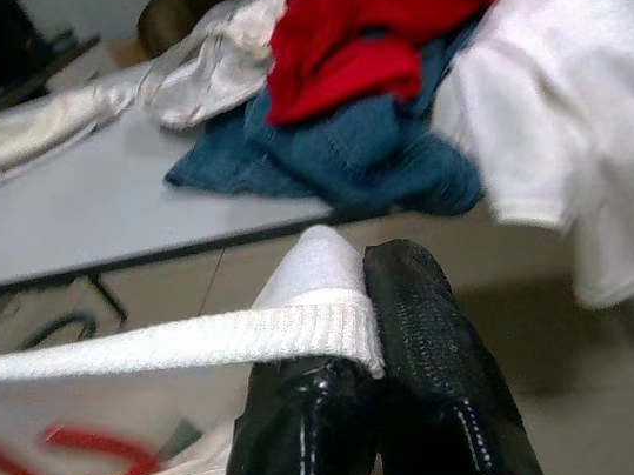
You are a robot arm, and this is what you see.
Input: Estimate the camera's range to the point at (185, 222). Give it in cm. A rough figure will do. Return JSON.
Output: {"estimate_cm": 44}
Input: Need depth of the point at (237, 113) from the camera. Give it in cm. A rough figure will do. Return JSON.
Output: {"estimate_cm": 52}
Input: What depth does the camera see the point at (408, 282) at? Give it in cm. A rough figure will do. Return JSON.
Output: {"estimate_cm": 7}
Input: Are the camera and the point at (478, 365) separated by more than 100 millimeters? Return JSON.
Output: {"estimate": false}
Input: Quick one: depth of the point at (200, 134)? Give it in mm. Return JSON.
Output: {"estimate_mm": 576}
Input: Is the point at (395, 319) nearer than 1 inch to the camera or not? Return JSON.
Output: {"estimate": false}
